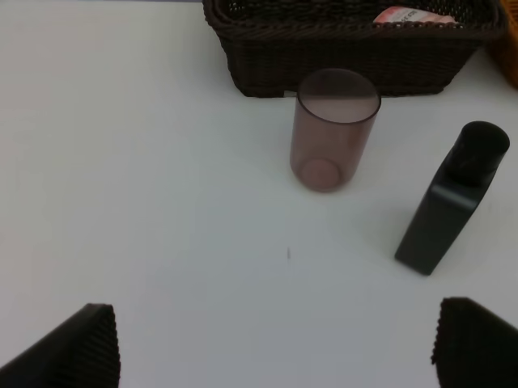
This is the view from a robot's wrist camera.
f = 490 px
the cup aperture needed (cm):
6.4
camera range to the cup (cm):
38.2
